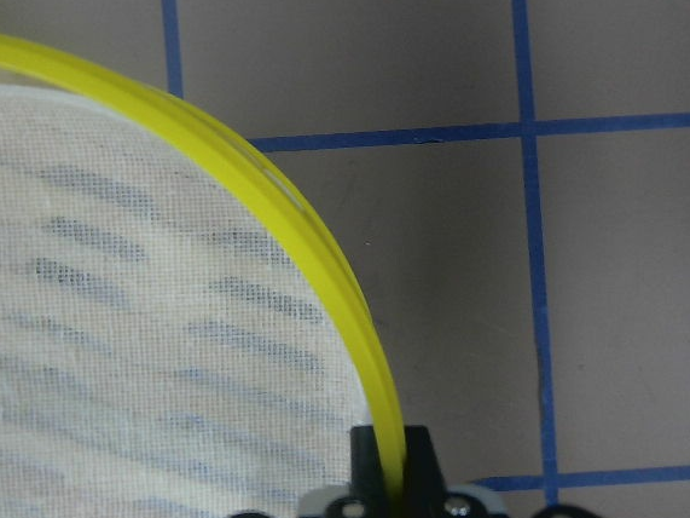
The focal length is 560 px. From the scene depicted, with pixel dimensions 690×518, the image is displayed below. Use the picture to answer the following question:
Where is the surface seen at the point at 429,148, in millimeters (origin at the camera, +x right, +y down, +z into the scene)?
(56, -74, 371)

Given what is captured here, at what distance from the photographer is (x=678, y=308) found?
369mm

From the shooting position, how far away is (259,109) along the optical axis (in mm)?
374

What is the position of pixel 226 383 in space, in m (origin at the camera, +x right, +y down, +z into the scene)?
(-0.036, 0.038, 0.171)

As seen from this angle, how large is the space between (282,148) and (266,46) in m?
0.069

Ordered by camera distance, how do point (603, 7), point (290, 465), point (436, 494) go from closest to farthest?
1. point (436, 494)
2. point (290, 465)
3. point (603, 7)

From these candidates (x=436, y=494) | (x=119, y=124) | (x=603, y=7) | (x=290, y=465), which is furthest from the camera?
(x=603, y=7)

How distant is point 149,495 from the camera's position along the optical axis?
182 mm

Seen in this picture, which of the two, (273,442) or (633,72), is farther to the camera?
(633,72)

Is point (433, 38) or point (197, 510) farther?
point (433, 38)

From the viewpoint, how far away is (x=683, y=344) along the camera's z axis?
0.370m

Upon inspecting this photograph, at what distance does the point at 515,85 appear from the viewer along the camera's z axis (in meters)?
0.368

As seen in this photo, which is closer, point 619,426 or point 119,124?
point 119,124

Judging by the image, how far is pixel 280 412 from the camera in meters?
0.168

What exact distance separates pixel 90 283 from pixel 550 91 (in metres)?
0.315

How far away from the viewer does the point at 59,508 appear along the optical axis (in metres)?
0.186

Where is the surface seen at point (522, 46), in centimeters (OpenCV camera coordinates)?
(11.8, -14.1, 36.7)

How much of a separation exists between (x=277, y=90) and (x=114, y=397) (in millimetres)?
251

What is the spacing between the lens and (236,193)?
11.9 centimetres

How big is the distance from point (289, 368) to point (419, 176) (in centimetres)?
23.5

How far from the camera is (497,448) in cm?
37.5

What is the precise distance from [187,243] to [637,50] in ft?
1.122

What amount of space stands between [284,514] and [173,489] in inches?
1.49
